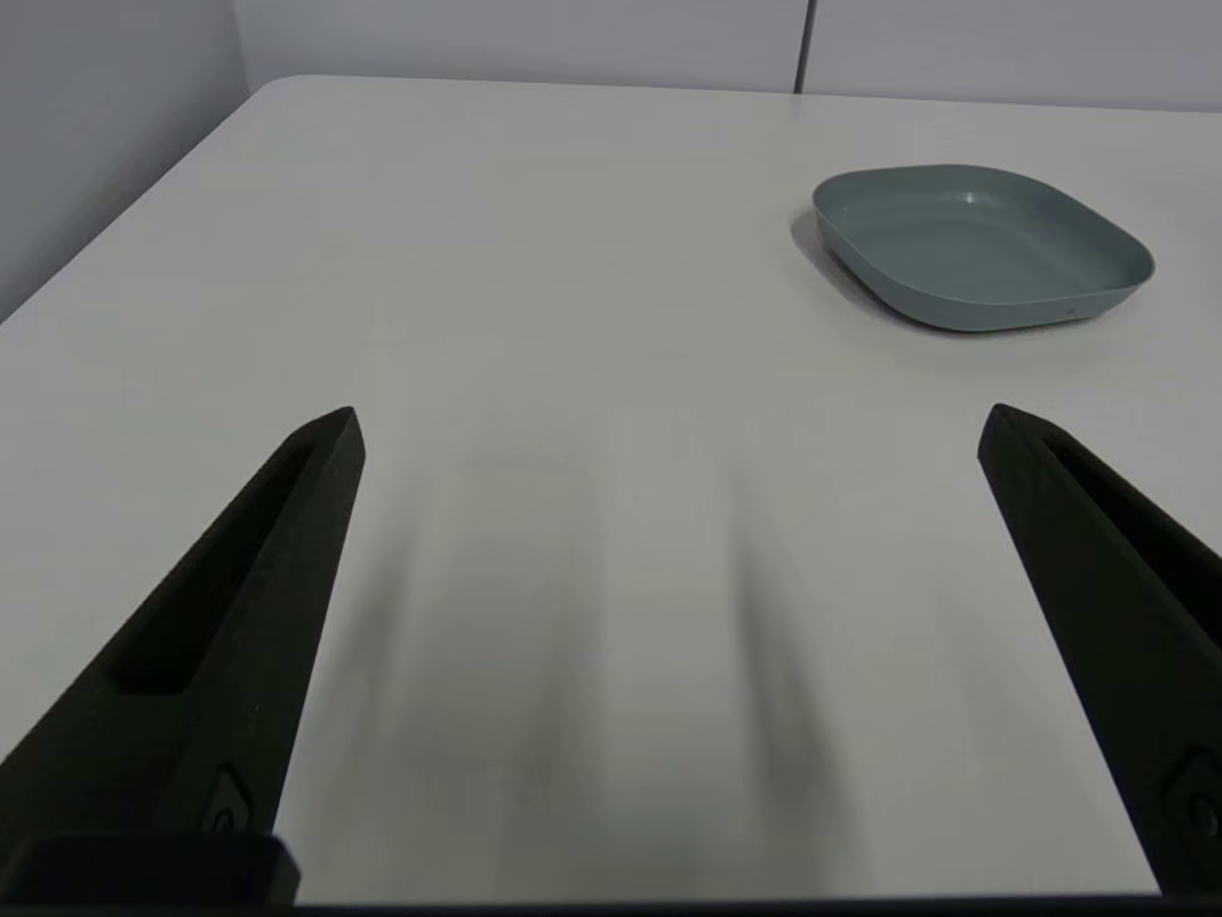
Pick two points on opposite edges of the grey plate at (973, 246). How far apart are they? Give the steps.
True size ≈ 13.9 cm
Opposite edges: (830, 247), (1144, 247)
Apparent size = 1144 - 830 = 314 px
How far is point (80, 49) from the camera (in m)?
0.389
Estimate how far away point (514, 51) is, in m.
0.579
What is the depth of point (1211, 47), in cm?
56.1
